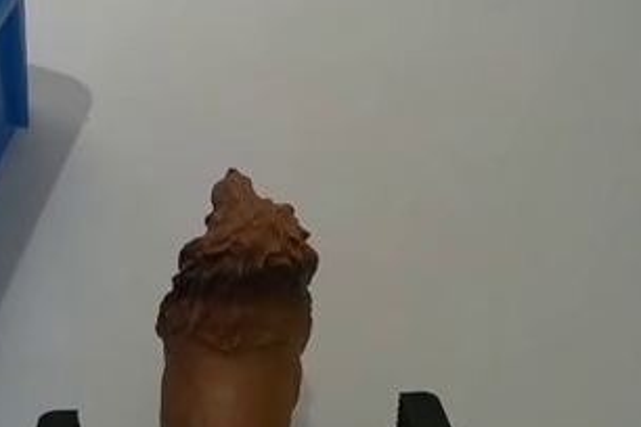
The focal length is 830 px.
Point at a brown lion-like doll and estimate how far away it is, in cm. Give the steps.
Location: (235, 312)
Endpoints: (164, 374), (295, 399)
Apparent size = √((295 − 164)² + (399 − 374)²) = 133 px
Real size ≈ 2.8 cm
Depth = focal length × real size ÷ apparent size = 830 × 2.8 ÷ 133 = 17.5 cm
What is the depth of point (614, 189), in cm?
29.6
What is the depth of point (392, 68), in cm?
32.8
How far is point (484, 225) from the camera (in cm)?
27.8
